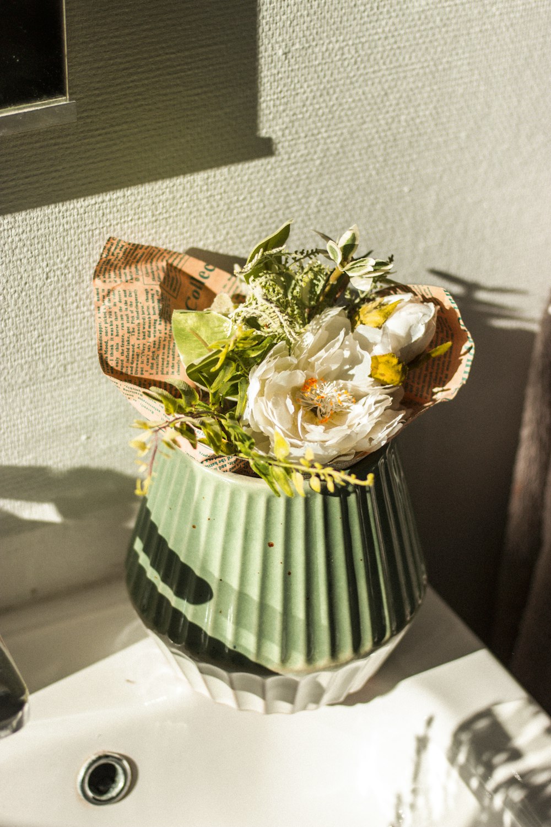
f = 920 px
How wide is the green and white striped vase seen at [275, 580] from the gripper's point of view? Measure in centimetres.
It's about 20.3cm across.
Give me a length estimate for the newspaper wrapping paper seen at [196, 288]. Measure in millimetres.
About 261mm, I think.
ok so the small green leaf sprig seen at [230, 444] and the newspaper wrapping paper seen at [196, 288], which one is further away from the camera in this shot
The newspaper wrapping paper is the farther one.
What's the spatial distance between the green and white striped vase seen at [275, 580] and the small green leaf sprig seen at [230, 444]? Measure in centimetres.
10.2cm or so.
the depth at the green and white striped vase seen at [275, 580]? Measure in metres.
Approximately 0.609m.
